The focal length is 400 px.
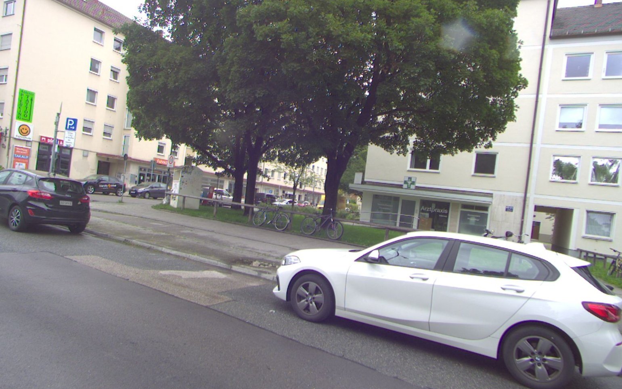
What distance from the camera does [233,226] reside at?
15.2 metres

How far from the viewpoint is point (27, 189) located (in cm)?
913

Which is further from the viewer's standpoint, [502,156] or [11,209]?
[502,156]

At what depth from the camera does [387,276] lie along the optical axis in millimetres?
5013

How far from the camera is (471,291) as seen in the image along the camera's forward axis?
4.59 meters

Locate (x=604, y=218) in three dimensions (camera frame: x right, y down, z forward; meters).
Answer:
(16.61, 1.32, 23.70)

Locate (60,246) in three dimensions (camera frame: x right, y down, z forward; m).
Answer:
(-5.29, 1.05, 8.08)

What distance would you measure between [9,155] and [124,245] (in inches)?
1120

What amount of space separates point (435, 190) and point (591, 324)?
24.1 m

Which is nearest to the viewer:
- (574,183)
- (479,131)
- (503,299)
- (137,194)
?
(503,299)

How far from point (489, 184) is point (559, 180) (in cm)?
370

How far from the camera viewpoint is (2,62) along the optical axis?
31504 mm

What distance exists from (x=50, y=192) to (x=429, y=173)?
23.4 metres

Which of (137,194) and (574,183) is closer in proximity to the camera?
(574,183)

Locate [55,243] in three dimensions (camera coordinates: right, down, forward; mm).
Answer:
(-5551, 1024, 8292)

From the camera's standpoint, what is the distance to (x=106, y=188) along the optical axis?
29377 mm

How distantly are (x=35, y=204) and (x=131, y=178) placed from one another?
31.6 meters

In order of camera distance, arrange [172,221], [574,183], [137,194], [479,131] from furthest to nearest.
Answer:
1. [137,194]
2. [574,183]
3. [479,131]
4. [172,221]

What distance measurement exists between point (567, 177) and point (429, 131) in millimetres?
10099

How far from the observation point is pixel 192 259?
887cm

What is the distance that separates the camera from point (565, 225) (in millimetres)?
27182

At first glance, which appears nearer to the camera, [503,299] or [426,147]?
[503,299]

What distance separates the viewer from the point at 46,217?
29.9ft
